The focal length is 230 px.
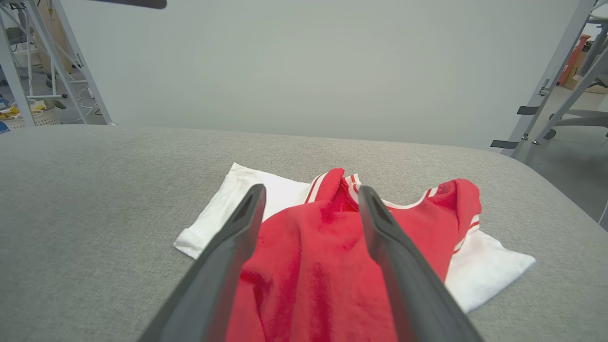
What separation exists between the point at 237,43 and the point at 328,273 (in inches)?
22.91

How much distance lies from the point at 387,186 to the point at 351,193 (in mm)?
81

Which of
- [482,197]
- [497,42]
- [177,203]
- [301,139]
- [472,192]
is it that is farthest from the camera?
[497,42]

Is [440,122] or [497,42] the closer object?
[497,42]

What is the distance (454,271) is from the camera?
0.194 meters

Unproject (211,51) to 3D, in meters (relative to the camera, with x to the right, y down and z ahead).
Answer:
(-0.229, -0.295, 0.572)

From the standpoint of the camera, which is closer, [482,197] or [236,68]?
[482,197]

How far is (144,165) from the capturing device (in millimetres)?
322

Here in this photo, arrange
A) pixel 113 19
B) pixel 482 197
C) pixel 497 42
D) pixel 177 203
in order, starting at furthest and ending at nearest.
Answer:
pixel 113 19
pixel 497 42
pixel 482 197
pixel 177 203

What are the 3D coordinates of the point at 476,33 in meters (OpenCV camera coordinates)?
(0.358, -0.283, 0.467)

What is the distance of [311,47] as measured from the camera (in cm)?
53.2

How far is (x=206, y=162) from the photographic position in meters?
0.332

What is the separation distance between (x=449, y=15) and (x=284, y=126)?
443mm

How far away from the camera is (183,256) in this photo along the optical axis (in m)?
0.207

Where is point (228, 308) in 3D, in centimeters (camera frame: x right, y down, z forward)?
(-2.2, 4.1, 6.8)

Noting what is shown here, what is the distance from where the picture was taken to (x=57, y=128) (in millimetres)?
450

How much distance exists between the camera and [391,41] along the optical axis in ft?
1.643

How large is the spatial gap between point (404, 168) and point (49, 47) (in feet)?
5.396

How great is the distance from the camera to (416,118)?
0.590 meters

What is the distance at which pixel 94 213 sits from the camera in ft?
0.799

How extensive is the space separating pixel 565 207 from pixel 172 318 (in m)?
0.436

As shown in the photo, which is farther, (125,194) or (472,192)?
(125,194)

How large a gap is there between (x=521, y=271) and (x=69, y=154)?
57.8cm
